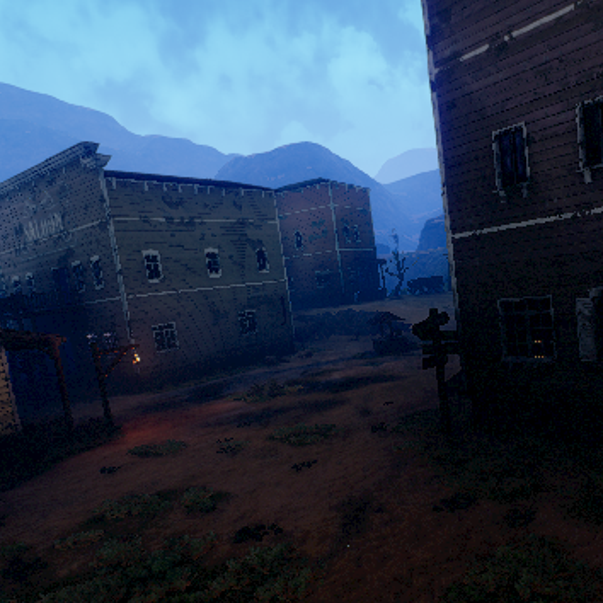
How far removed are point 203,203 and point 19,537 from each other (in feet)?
81.6

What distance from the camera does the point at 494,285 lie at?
41.9 feet

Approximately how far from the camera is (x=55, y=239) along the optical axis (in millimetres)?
33857

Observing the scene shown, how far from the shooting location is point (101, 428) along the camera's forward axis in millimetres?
20305

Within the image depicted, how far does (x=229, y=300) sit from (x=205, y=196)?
20.7 ft

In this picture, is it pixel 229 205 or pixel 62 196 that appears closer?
pixel 62 196

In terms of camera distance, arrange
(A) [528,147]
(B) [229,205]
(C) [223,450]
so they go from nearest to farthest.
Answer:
(A) [528,147] → (C) [223,450] → (B) [229,205]

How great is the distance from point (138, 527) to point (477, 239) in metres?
9.86

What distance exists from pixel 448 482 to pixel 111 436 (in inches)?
522

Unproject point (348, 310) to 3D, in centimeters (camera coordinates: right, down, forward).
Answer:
(401, 89, 4387)

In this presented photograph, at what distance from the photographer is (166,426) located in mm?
20140

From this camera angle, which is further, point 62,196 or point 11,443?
point 62,196

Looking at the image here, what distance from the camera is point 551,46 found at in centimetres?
1116

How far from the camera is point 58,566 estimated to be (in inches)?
391

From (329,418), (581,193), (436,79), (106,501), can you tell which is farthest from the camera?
(329,418)

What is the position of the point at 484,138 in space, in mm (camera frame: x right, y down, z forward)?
(4337, -3760, 12637)

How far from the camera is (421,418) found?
15282mm

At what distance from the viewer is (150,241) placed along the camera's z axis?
31.3 metres

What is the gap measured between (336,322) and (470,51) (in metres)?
31.9

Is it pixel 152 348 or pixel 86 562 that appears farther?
pixel 152 348

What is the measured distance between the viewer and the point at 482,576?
667cm

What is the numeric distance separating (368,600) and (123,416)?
18487 mm

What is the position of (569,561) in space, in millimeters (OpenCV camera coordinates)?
(3654, 3537, 6716)
